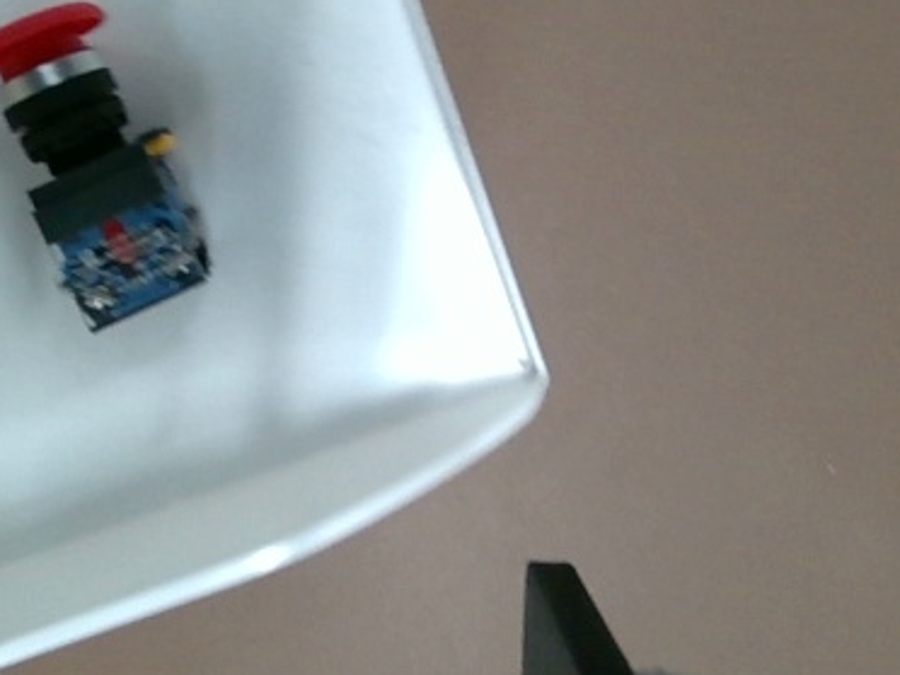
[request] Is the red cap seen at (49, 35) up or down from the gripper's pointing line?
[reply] up
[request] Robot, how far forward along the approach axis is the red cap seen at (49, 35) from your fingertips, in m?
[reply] ~0.102 m
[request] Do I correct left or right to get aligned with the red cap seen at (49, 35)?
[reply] left
